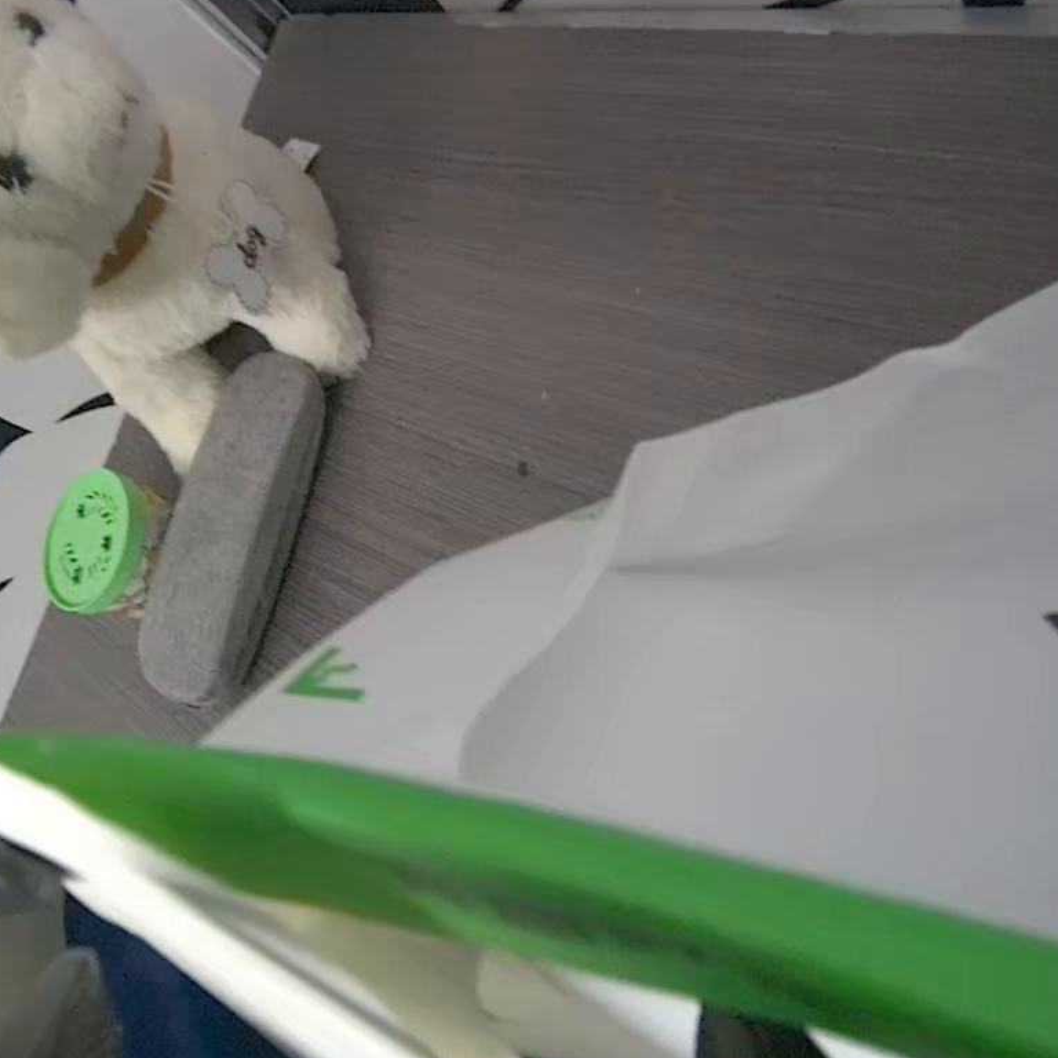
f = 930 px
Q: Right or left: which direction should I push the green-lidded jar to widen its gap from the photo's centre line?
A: left
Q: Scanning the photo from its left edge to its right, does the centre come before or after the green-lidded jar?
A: after
